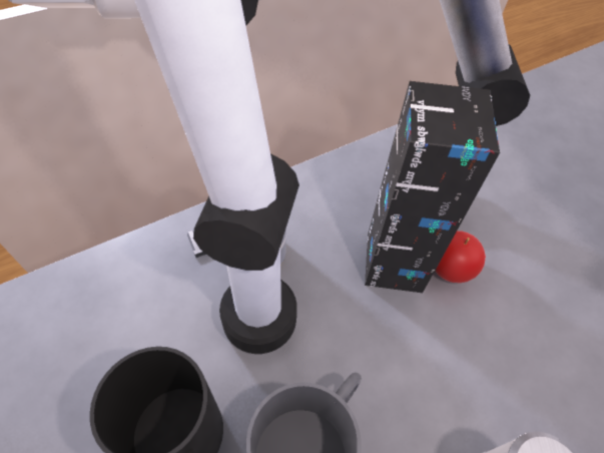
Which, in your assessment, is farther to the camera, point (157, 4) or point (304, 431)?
point (304, 431)

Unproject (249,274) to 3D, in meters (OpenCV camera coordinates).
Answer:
(-0.042, 0.038, 0.367)

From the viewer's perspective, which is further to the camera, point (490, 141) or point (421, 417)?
point (421, 417)

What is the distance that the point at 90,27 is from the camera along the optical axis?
0.640 m

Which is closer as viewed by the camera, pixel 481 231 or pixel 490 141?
pixel 490 141

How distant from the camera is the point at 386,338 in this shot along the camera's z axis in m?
0.491

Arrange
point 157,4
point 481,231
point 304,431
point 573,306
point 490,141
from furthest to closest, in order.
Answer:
1. point 481,231
2. point 573,306
3. point 304,431
4. point 490,141
5. point 157,4

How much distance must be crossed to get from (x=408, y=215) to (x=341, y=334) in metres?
0.158

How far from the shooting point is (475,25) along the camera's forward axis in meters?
0.373

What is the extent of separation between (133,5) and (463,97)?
11.35 inches

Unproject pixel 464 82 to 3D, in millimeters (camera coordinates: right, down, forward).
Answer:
(155, -138, 439)

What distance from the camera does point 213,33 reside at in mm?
205

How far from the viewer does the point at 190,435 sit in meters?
0.325

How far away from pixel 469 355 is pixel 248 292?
0.253 metres

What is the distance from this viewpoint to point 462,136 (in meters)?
0.344

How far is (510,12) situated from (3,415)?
265.9 centimetres

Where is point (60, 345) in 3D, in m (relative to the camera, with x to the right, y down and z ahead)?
(-0.251, 0.124, 0.474)

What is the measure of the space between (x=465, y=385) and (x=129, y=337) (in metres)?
0.352

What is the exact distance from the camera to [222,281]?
524 mm

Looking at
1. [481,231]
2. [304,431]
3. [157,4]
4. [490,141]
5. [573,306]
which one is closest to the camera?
[157,4]

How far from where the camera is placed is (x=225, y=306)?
0.468 m

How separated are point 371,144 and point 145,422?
0.452 metres

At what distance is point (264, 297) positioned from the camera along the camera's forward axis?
1.332ft
